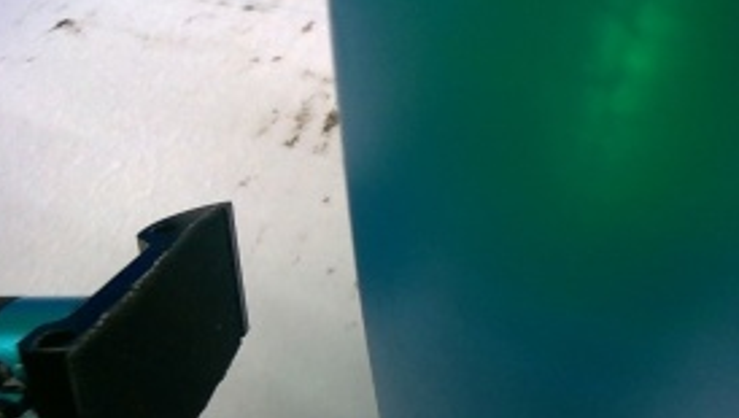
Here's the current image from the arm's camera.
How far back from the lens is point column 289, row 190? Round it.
19 cm
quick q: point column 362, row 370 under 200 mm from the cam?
yes
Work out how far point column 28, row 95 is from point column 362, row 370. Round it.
17 cm
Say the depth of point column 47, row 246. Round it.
18 cm
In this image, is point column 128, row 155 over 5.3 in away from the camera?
yes
